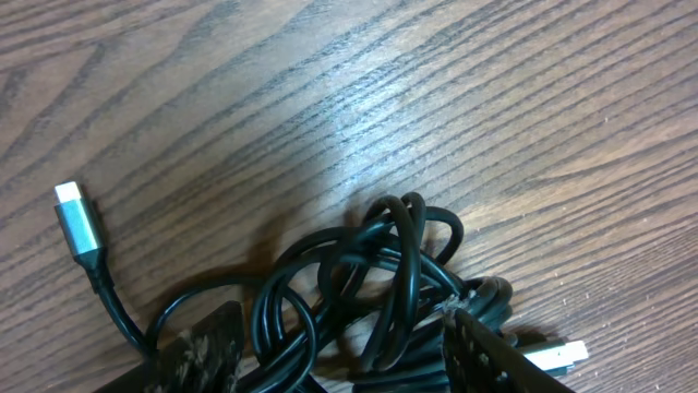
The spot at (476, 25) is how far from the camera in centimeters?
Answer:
15.8 centimetres
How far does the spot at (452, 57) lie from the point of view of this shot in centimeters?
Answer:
15.7 centimetres
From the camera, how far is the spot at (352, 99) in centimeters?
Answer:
15.3 centimetres
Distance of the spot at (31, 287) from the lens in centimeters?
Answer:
14.2 centimetres
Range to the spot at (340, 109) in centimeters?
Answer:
15.3 centimetres
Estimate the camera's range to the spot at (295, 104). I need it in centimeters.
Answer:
15.0 centimetres
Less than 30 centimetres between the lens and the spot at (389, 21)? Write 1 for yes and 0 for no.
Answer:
1
